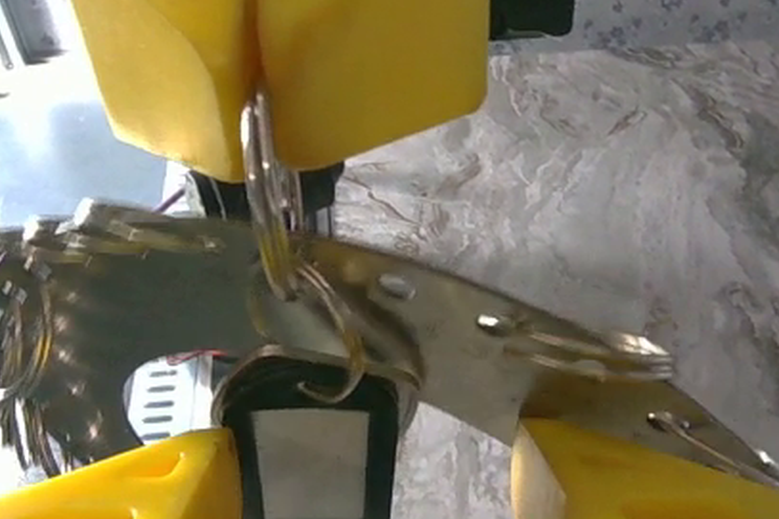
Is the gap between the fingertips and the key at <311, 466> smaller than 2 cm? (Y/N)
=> Y.
